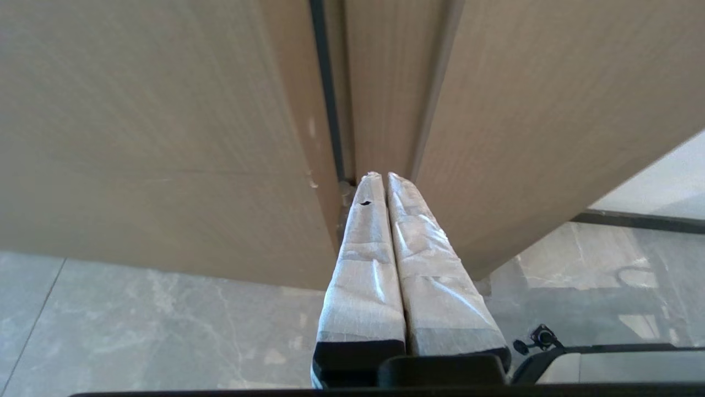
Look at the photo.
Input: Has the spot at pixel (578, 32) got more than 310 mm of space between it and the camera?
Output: Nope.
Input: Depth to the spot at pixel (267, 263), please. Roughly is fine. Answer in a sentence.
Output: The camera sees the spot at pixel (267, 263) at a depth of 53 cm.
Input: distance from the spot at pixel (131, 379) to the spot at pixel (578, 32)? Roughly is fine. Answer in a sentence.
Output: The straight-line distance between the spot at pixel (131, 379) and the spot at pixel (578, 32) is 77 cm.
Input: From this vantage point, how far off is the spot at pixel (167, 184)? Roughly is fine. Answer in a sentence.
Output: From the lens, the spot at pixel (167, 184) is about 30 cm away.
